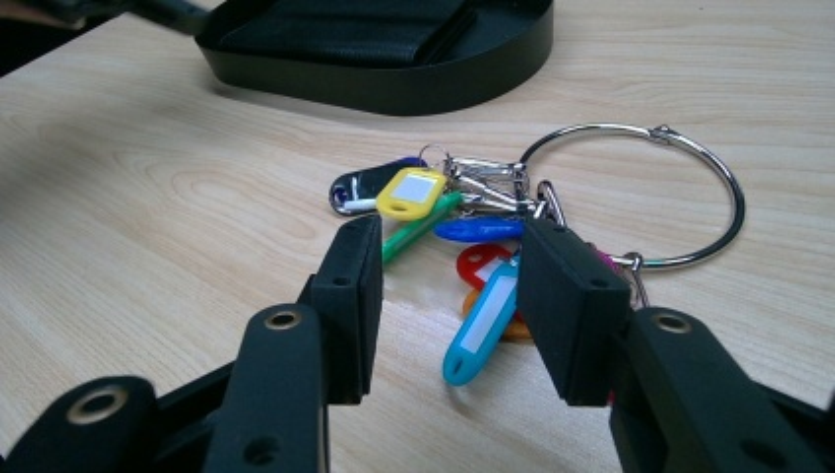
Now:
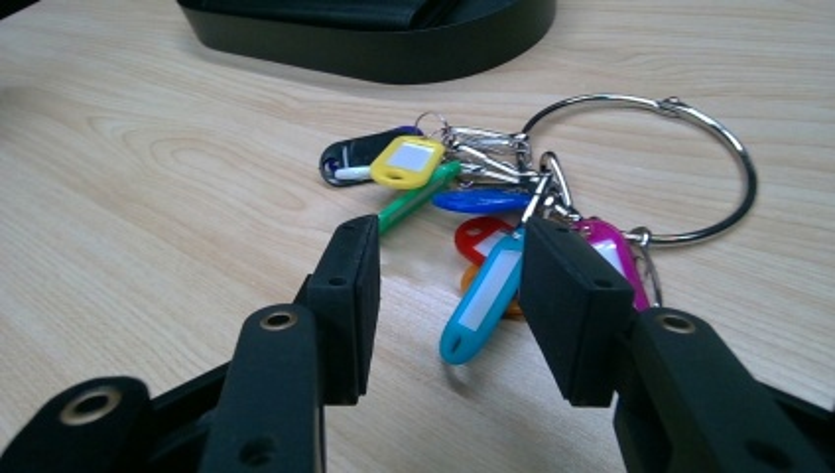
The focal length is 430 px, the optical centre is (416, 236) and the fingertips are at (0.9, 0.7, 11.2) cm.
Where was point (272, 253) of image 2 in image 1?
[286, 280]
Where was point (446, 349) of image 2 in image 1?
[448, 371]
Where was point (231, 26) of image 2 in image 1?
[245, 64]
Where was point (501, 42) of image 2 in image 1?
[500, 75]
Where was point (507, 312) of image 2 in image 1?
[505, 334]
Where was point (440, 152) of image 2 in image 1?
[442, 183]
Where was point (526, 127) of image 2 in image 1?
[524, 157]
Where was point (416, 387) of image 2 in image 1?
[421, 407]
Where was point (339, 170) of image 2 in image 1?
[348, 201]
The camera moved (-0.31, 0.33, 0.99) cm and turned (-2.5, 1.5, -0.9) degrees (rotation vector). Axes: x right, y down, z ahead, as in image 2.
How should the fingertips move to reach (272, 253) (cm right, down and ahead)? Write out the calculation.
In image 1: (286, 280)
Lens distortion: small
Without the rotation = (286, 280) rotated by (2.5, -1.5, 0.9) degrees = (274, 259)
Shift in y = 259 - 253 = 6 px, too small to triangulate
Depth by eye ≈ 17.7 cm
Right of the camera = (x - centre x) × depth / focal length = (272 - 416) × 17.7 / 430 = -5.9 cm
Down from the camera = (y - centre y) × depth / focal length = (253 - 236) × 17.7 / 430 = 0.7 cm
From the fingertips = (right, down, depth) - fingertips = (-5.9, 0.7, 17.7) - (0.9, 0.7, 11.2) = (-6.8, 0.0, 6.5) cm
Between the fingers? no
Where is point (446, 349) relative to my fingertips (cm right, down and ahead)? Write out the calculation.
In image 1: (448, 371)
Lens distortion: small
Without the rotation = (448, 371) rotated by (2.5, -1.5, 0.9) degrees = (434, 351)
Shift in x = 434 - 446 = -12 px
Pixels from centre = 434 - 416 = 18 px
Depth = (focal length × move right - pixels from centre × move ahead) / shift = (430 × (-0.31) - 18 × 0.99) / (-12) = (-133.3 - 17.82) / (-12) = -151.12 / (-12) = 12.6 cm
Right of the camera = (x - centre x) × depth / focal length = (446 - 416) × 12.6 / 430 = 0.9 cm
Down from the camera = (y - centre y) × depth / focal length = (349 - 236) × 12.6 / 430 = 3.3 cm
From the fingertips = (right, down, depth) - fingertips = (0.9, 3.3, 12.6) - (0.9, 0.7, 11.2) = (0.0, 2.6, 1.4) cm
Between the fingers? no
